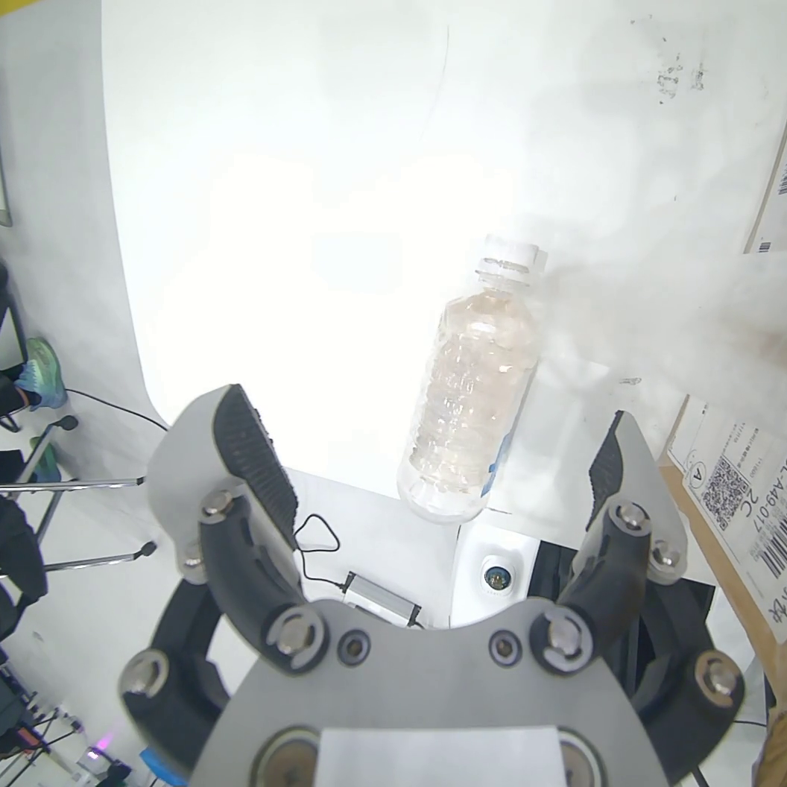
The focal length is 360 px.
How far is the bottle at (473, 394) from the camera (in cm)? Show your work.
True size ~ 17.3 cm
Opposite edges: (438, 521), (515, 243)
Size in pixels = sqrt((515 - 438)**2 + (521 - 243)**2) = 288 px
Distance = focal length * true size / size in pixels = 360 * 17.3 / 288 = 21.6 cm
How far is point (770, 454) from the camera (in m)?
0.14
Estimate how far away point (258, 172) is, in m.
0.25
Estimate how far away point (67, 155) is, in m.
0.96
